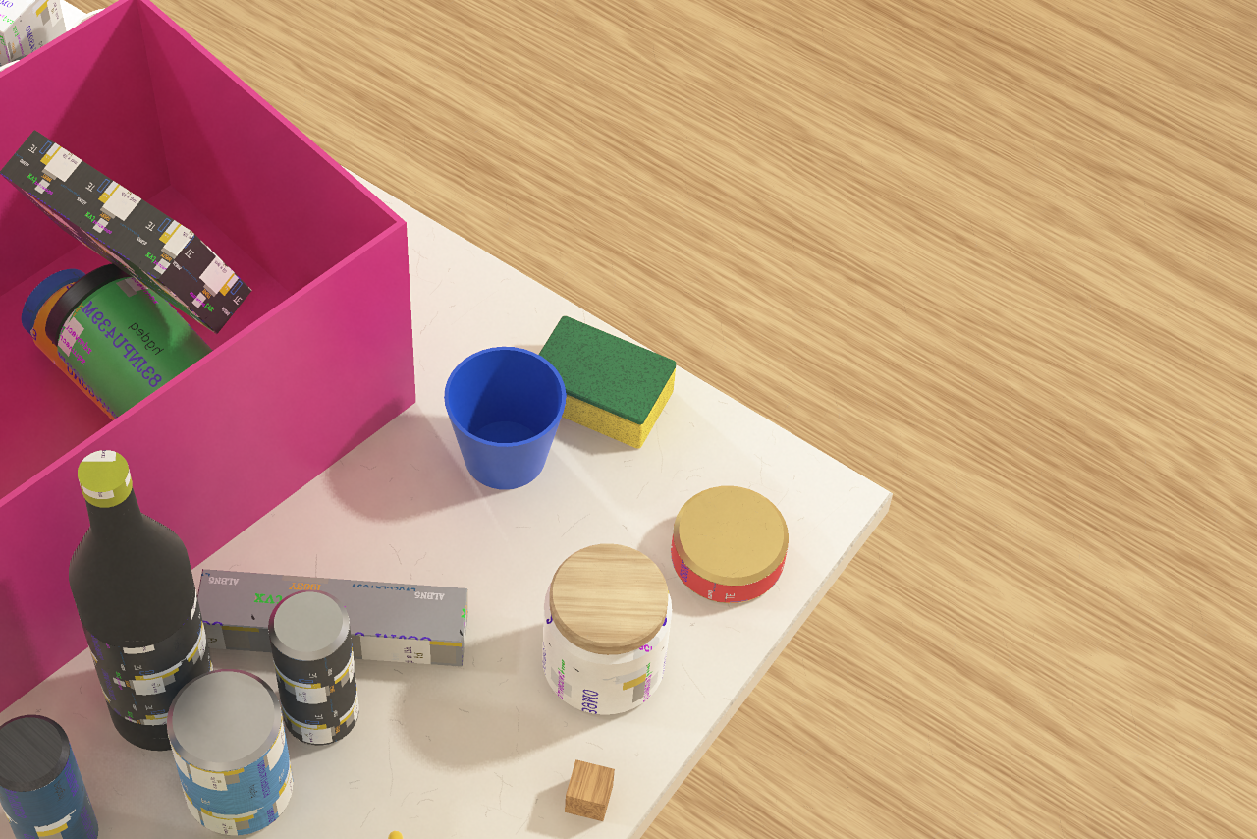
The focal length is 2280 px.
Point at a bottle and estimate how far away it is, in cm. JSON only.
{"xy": [135, 604], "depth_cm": 142.6}
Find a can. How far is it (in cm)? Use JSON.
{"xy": [729, 544], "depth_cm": 166.0}
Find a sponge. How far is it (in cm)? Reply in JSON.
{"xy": [609, 380], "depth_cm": 173.1}
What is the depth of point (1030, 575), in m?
2.491
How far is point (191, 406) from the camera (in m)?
1.524
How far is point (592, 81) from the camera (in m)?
2.867
